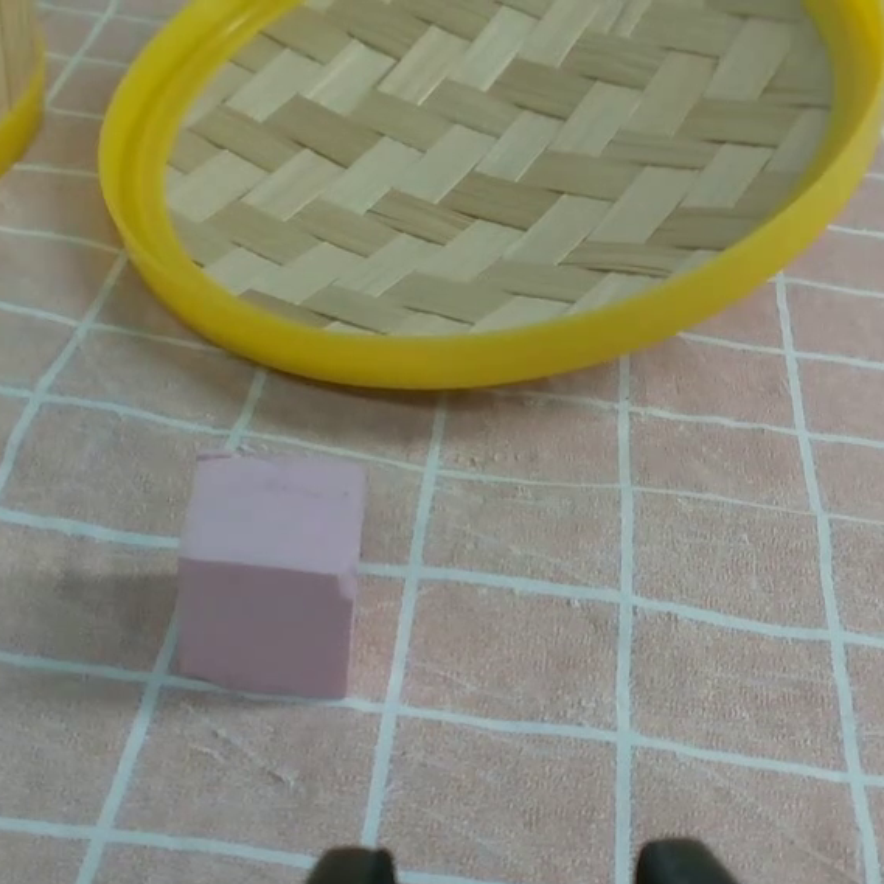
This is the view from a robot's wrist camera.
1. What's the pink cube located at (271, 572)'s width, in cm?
roughly 3.4 centimeters
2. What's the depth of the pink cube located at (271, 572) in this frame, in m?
roughly 0.265 meters
